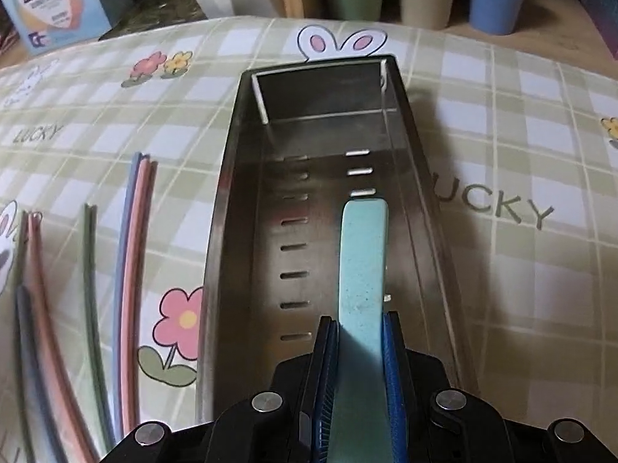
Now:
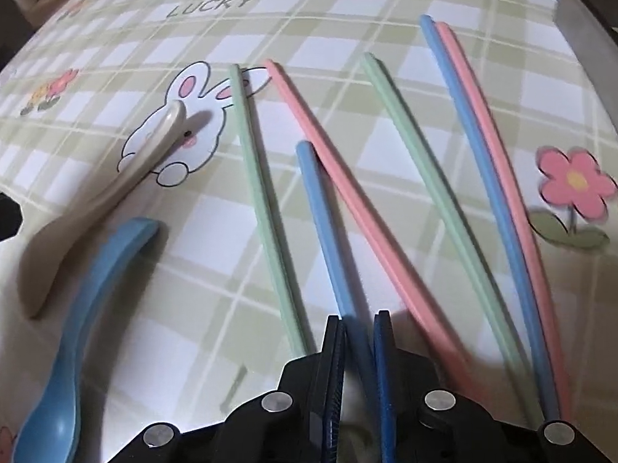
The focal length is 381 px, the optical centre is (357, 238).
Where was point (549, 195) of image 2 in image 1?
[159, 334]
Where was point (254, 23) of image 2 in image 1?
[49, 160]
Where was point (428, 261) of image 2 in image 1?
[76, 381]
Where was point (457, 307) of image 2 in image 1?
[86, 414]
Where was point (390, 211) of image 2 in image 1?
[66, 343]
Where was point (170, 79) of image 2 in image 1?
out of view
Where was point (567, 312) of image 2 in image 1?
hidden
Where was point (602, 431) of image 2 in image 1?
out of view
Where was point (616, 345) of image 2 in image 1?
out of view
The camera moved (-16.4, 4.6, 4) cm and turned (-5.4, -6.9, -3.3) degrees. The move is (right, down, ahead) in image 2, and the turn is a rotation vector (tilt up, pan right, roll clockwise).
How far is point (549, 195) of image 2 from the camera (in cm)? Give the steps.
In image 1: (159, 334)
Lens distortion: too large to triangulate
Depth by eye ≈ 14.7 cm
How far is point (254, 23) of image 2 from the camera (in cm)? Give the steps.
In image 1: (49, 160)
Lens distortion: too large to triangulate
Depth by eye ≈ 23.4 cm
